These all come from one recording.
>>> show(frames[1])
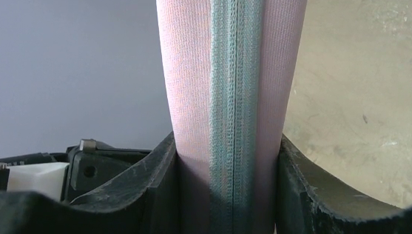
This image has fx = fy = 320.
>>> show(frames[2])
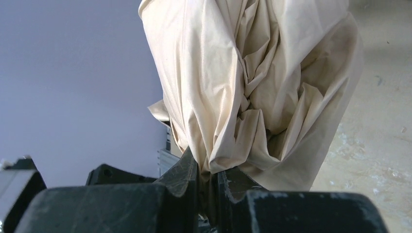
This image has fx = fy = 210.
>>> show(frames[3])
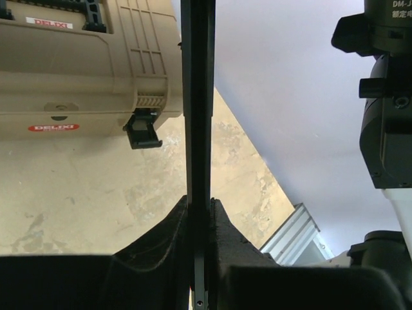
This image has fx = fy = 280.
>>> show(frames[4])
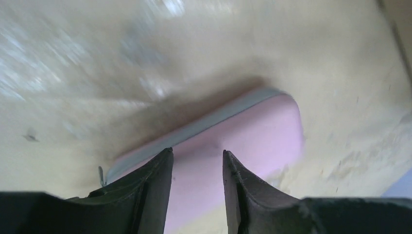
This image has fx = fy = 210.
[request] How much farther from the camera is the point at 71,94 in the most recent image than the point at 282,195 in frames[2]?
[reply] 4.2 inches
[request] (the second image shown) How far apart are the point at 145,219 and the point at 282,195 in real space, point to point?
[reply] 0.9 inches
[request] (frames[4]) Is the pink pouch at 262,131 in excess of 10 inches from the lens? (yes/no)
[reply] no
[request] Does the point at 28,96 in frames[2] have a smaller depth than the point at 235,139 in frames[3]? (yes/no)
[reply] yes
